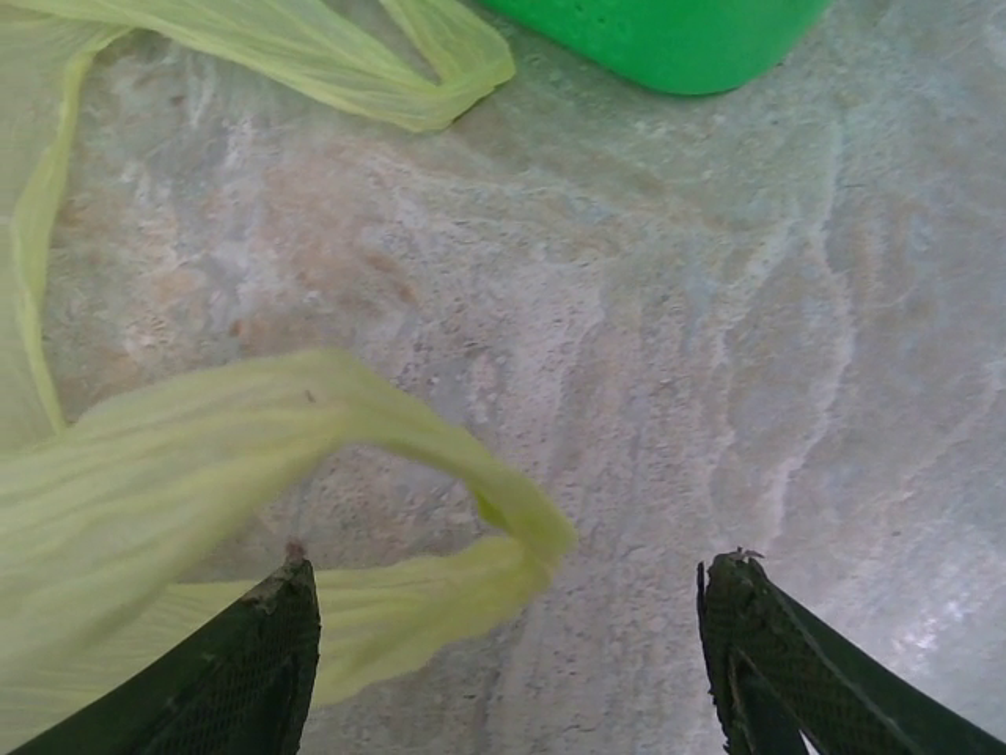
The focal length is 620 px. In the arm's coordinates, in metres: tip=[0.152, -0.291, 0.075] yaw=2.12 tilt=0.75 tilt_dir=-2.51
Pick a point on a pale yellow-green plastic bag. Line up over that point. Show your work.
Pale yellow-green plastic bag: at (117, 499)
Spot straight below the gripper: (530, 575)
Gap right in the picture ≈ -0.120 m
Gap up in the picture ≈ 0.022 m
Picture right, in the arm's axes = (cos(yaw), sin(yaw)) = (cos(2.12), sin(2.12)) = (-0.522, 0.853)
Picture up, in the arm's axes = (-sin(yaw), cos(yaw)) = (-0.853, -0.522)
Move = gap right × picture right + gap up × picture up = -0.120 × (-0.522, 0.853) + 0.022 × (-0.853, -0.522) = (0.044, -0.114) m
New position = tip + move = (0.152, -0.291) + (0.044, -0.114) = (0.196, -0.405) m
Distance to move = √(0.044² + (-0.114)²) = 0.122 m
Lined up to begin with (within 0.02 m)? 0.122 ≥ 0.02, so no
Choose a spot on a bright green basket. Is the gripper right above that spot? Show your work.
Bright green basket: at (671, 46)
Spot straight below the gripper: (530, 575)
Gap right in the picture ≈ 0.043 m
Gap up in the picture ≈ 0.139 m
Picture right, in the arm's axes = (cos(yaw), sin(yaw)) = (cos(2.12), sin(2.12)) = (-0.522, 0.853)
Picture up, in the arm's axes = (-sin(yaw), cos(yaw)) = (-0.853, -0.522)
Move = gap right × picture right + gap up × picture up = 0.043 × (-0.522, 0.853) + 0.139 × (-0.853, -0.522) = (-0.141, -0.036) m
New position = tip + move = (0.152, -0.291) + (-0.141, -0.036) = (0.011, -0.327) m
Distance to move = √((-0.141)² + (-0.036)²) = 0.146 m
Lined up (within 0.02 m)? 0.146 ≥ 0.02, so no
